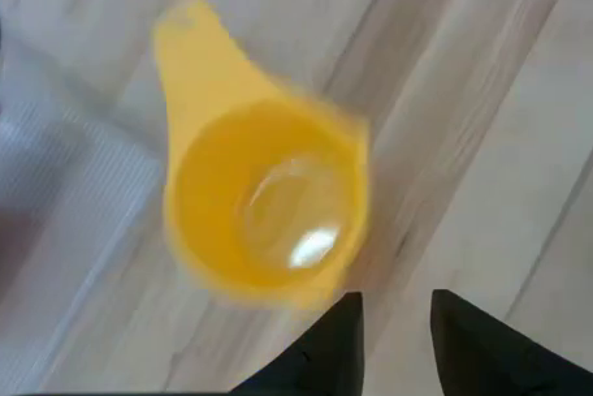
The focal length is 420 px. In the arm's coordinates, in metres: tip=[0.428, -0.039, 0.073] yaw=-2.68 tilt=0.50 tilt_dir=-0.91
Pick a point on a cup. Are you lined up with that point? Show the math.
Cup: pixel (264, 214)
Spot straight below the gripper: (400, 304)
Gap right in the image ≈ -0.062 m
Gap up in the image ≈ 0.042 m
Image right, in the arm's axes = (cos(yaw), sin(yaw)) = (cos(-2.68), sin(-2.68)) = (-0.895, -0.445)
Image up, in the arm's axes = (-sin(yaw), cos(yaw)) = (0.445, -0.895)
Move = gap right × image right + gap up × image up = -0.062 × (-0.895, -0.445) + 0.042 × (0.445, -0.895) = (0.074, -0.010) m
Target = tip + move = (0.428, -0.039) + (0.074, -0.010) = (0.502, -0.049) m
Length of the move = √(0.074² + (-0.010)²) = 0.075 m
Lined up (within 0.02 m)? 0.075 ≥ 0.02, so no
